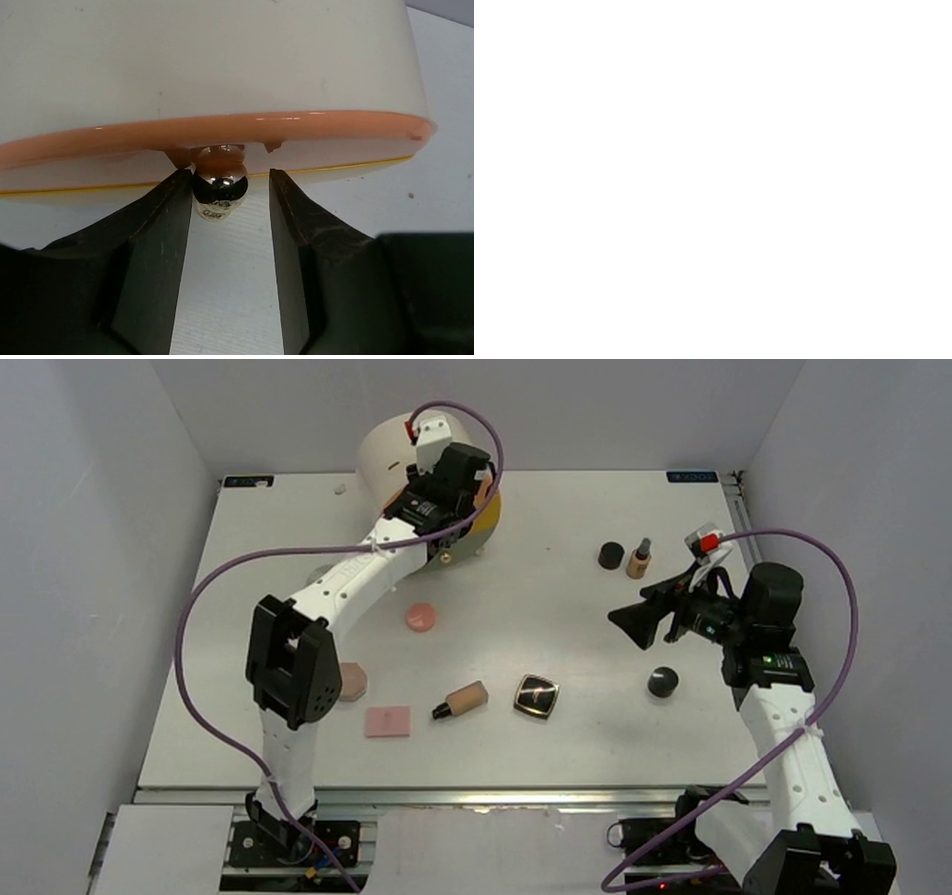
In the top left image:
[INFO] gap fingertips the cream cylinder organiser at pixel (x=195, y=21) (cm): 6.3
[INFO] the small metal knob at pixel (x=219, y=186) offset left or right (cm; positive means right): -0.4
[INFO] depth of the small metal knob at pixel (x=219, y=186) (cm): 14.2
